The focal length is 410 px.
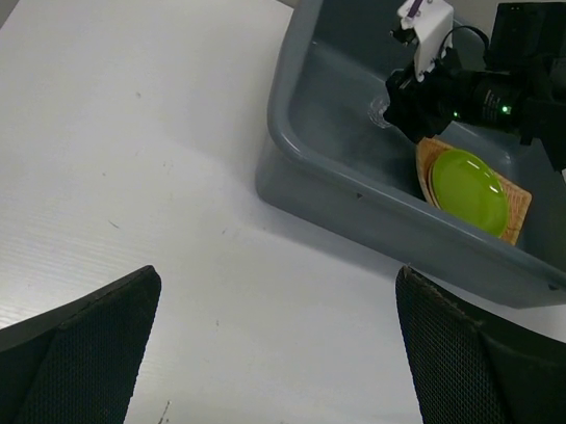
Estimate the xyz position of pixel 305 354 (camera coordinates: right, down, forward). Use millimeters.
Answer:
(24, 154, 435)

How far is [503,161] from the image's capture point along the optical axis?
0.730m

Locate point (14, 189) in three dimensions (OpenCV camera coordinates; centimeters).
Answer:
(-25.4, -2.1, 38.8)

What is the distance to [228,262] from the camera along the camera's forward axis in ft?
1.453

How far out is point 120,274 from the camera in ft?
1.292

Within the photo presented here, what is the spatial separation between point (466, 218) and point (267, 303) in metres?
0.341

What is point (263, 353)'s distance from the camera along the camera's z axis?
0.417 m

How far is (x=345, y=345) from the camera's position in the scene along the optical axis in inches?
18.07

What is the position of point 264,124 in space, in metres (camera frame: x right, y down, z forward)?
(-0.024, -0.115, 0.543)

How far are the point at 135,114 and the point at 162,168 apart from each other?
7.3cm

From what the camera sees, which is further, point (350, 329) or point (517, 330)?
point (350, 329)

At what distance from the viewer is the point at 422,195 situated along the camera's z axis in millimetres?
609

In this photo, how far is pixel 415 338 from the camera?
0.395 feet

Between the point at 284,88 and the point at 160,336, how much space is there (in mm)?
260

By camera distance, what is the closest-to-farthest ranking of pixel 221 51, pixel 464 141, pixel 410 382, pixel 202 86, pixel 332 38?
pixel 410 382
pixel 202 86
pixel 221 51
pixel 332 38
pixel 464 141

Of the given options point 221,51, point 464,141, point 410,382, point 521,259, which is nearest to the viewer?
point 521,259

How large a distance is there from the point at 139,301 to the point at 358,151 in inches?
19.71

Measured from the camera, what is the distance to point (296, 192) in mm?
444

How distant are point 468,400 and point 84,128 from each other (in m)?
0.455

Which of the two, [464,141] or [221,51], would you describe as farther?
[464,141]

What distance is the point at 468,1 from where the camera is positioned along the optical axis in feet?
2.144

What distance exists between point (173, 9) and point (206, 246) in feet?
1.112

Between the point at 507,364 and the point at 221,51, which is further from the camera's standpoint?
the point at 221,51
